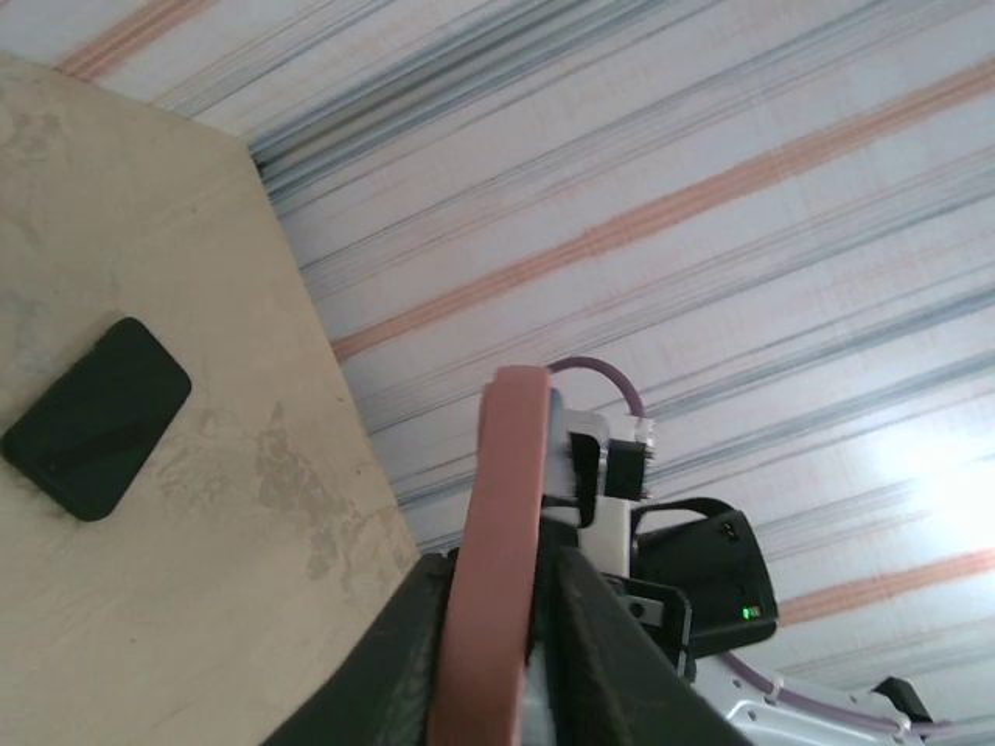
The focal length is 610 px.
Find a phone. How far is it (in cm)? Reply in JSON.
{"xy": [81, 443], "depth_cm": 36.8}
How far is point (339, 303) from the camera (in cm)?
80.3
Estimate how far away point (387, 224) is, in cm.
77.6
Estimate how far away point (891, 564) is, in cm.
73.4
